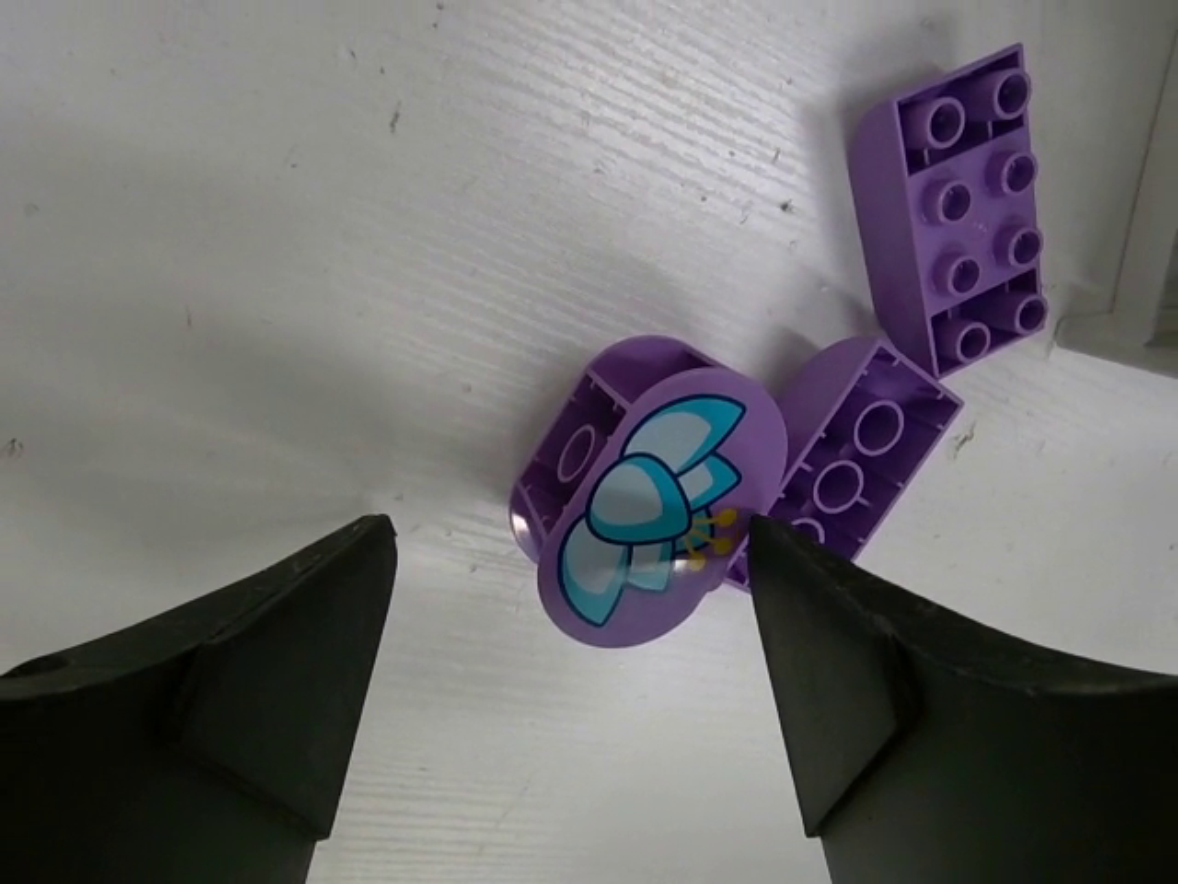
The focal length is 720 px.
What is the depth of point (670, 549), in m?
0.15
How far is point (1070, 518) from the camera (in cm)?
22.2
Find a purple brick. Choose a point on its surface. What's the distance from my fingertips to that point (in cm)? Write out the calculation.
Where the fingertips would meet: pixel (565, 531), depth ≈ 14.9 cm
Purple brick: pixel (943, 161), depth ≈ 14.6 cm
Forward = object depth − fingertip depth = 14.6 − 14.9 = -0.3 cm
Right of the fingertips ≈ 7.7 cm
Down from the fingertips ≈ -7.6 cm
Total distance = √(forward² + right² + down²) = √((-0.3)² + 7.7² + (-7.6)²) = 10.8 cm
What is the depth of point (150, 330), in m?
0.13
